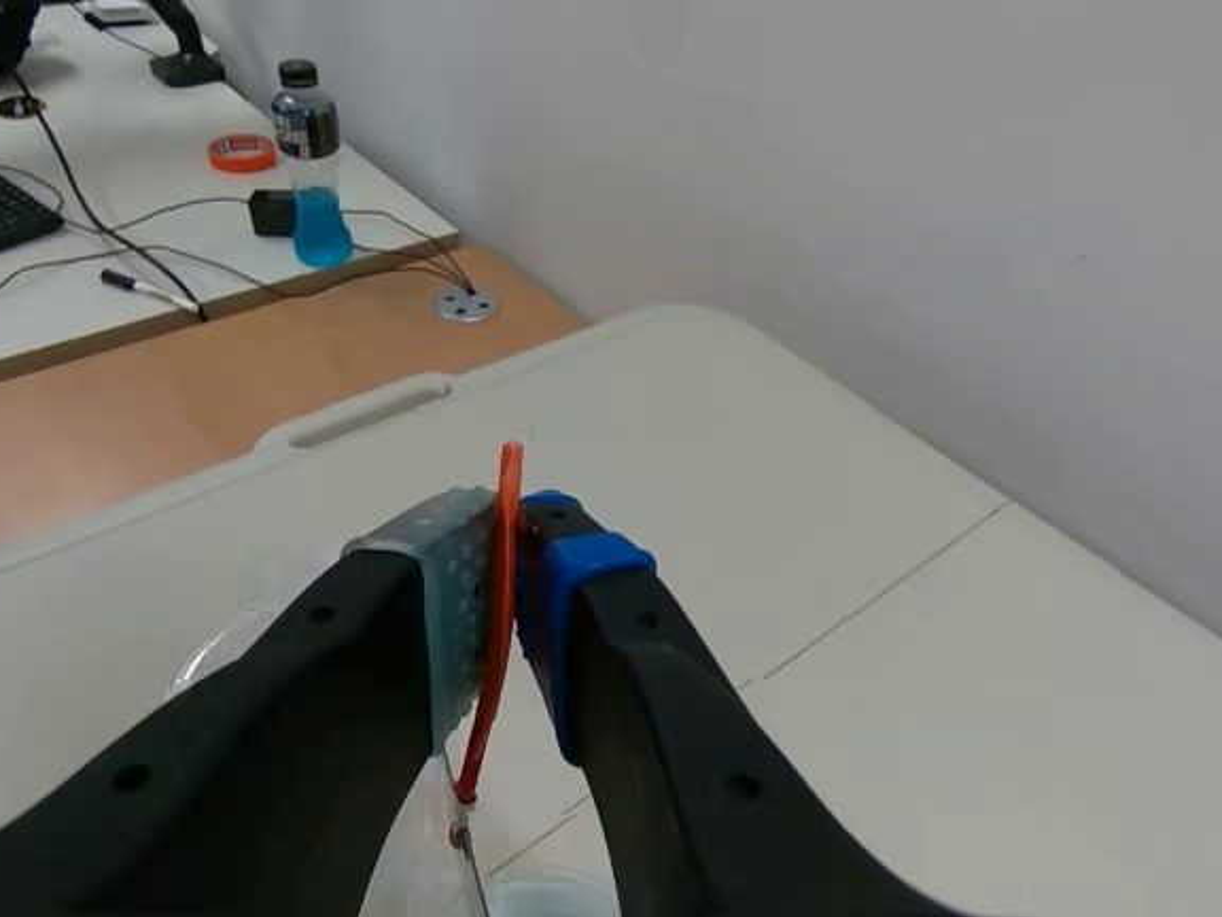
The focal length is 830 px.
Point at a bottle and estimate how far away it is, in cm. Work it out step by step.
Location: (306, 115)
Edges: (298, 61), (324, 265)
Apparent size = sqrt((324 - 298)^2 + (265 - 61)^2) = 206 px
Actual size: about 22.1 cm
Depth = focal length * actual size / apparent size = 830 * 22.1 / 206 = 89.0 cm
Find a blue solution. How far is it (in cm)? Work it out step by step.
Location: (319, 228)
Edges: (323, 187), (323, 266)
Apparent size = 266 - 187 = 79 px
Actual size: about 8.9 cm
Depth = focal length * actual size / apparent size = 830 * 8.9 / 79 = 93.5 cm
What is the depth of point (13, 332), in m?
0.849
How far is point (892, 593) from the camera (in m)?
0.432
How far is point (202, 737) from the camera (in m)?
0.068
